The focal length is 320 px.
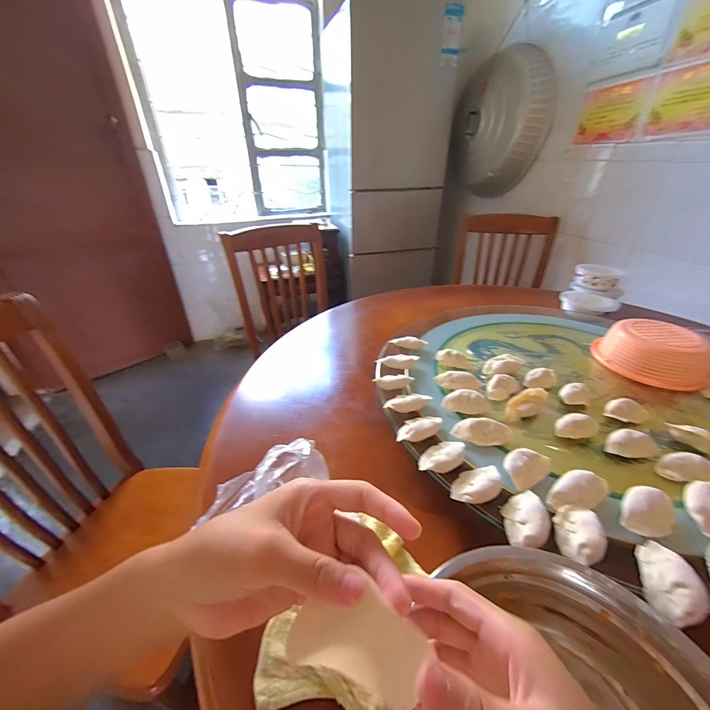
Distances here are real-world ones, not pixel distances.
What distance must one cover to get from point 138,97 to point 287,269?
126.4 centimetres

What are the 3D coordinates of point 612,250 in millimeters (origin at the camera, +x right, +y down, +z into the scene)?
(1054, -426, 1290)

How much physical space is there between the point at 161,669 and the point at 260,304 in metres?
1.103

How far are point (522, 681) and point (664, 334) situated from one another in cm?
65.8

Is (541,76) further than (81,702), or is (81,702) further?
(541,76)

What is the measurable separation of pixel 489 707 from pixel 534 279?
1619 millimetres

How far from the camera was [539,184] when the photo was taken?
150.0 cm

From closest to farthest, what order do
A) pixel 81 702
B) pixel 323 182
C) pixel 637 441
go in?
pixel 81 702 → pixel 637 441 → pixel 323 182

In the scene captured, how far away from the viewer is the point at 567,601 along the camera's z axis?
29.2cm

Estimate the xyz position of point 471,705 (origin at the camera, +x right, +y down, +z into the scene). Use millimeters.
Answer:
(47, 140, 126)

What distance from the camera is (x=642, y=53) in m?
1.078

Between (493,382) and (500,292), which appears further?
(500,292)

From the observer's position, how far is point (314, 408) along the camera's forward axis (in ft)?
1.827

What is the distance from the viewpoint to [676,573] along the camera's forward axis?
0.933 feet

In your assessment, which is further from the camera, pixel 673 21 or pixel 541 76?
pixel 541 76

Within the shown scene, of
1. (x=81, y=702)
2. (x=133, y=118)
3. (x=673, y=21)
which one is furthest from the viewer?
(x=133, y=118)

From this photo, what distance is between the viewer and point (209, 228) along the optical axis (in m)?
2.111

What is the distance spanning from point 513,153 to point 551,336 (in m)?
1.299

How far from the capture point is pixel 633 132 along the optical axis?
114.9cm

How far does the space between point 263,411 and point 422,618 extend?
40.0 centimetres

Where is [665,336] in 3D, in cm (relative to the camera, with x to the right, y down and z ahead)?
(54.5, -3.3, 55.4)

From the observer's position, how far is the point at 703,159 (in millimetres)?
998

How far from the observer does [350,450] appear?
0.485 metres
